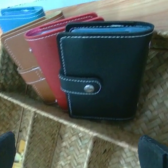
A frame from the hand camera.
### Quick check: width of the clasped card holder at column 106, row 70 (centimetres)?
Around 7.5 cm.

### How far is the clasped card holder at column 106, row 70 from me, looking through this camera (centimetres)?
Around 17.9 cm.

